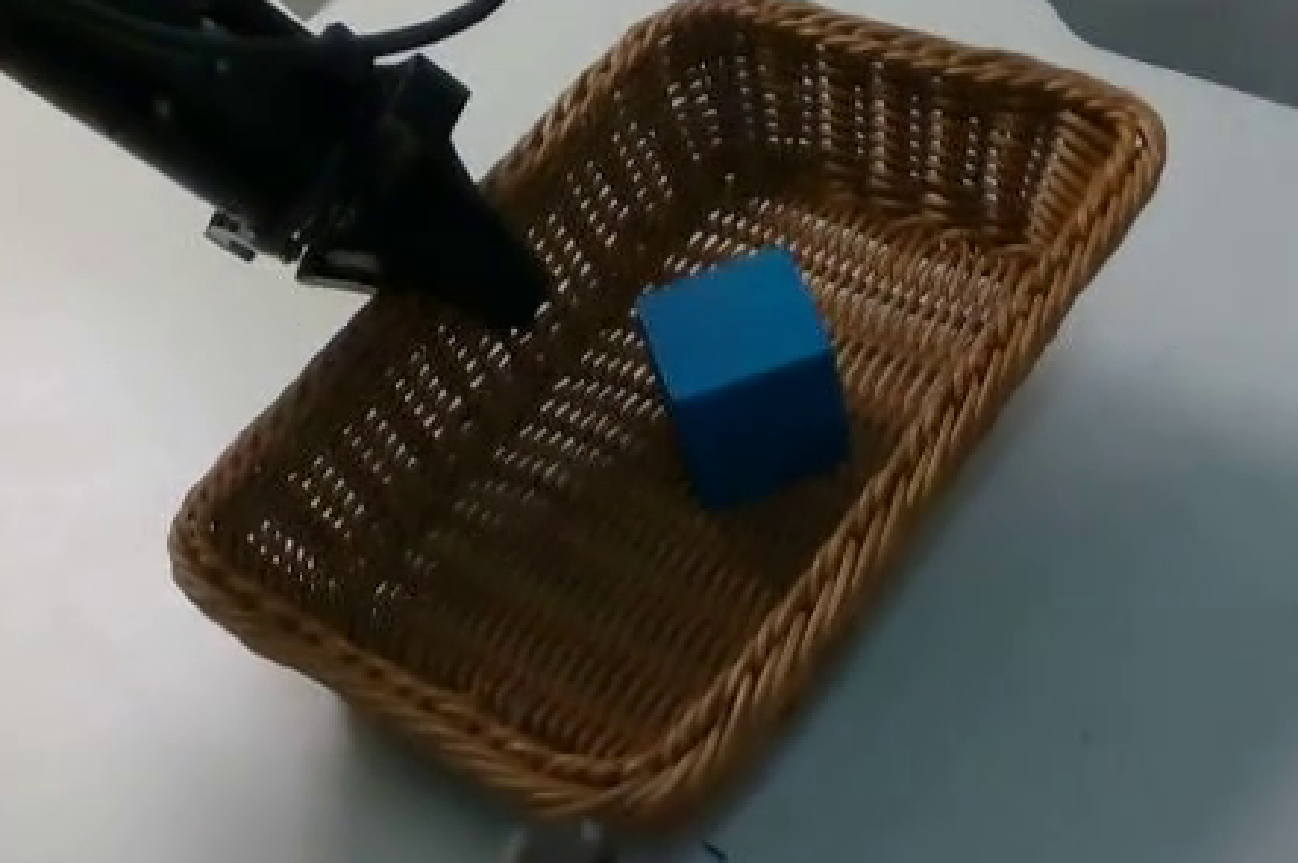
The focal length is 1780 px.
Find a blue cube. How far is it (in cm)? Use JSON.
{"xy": [744, 377], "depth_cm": 54.3}
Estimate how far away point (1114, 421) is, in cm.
59.9
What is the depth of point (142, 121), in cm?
48.8
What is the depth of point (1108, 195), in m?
0.52
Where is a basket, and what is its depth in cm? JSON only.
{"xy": [612, 776], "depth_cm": 44.2}
